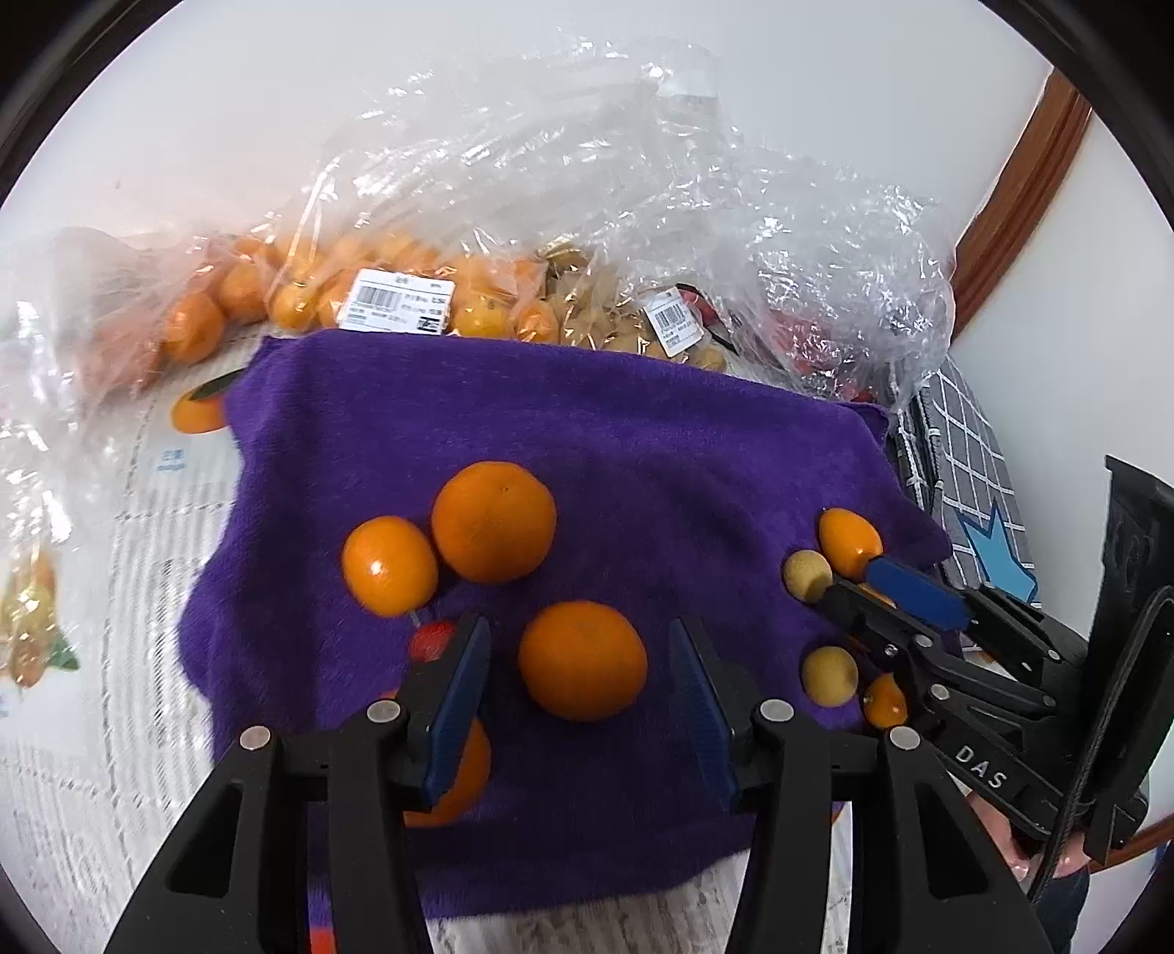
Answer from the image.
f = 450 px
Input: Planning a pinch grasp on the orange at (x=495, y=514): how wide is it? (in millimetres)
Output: approx. 41 millimetres
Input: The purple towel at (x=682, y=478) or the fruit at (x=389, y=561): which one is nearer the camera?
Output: the fruit
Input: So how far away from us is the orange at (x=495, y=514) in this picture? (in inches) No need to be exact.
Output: approx. 6 inches
